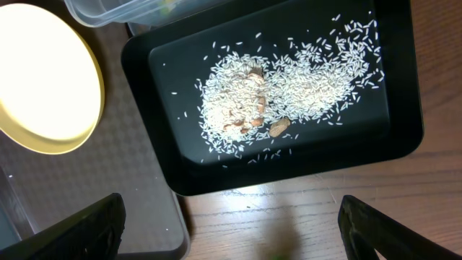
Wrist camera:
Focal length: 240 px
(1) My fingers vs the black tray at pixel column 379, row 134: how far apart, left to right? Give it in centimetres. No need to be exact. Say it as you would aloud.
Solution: right seventeen centimetres
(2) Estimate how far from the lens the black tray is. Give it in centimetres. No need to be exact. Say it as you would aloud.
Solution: twenty-six centimetres
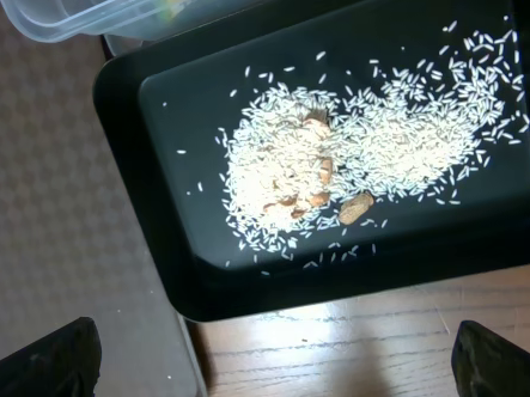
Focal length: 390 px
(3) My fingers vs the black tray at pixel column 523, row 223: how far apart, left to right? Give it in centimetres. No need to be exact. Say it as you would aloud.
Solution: right seventeen centimetres
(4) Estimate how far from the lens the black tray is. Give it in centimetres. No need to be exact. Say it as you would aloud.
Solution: twenty-six centimetres
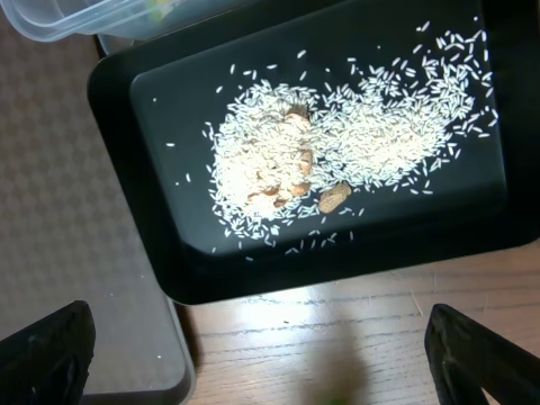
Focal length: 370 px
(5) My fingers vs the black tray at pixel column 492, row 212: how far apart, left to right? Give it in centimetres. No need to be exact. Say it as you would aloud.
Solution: right seventeen centimetres
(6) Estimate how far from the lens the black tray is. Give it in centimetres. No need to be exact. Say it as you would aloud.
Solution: twenty-six centimetres
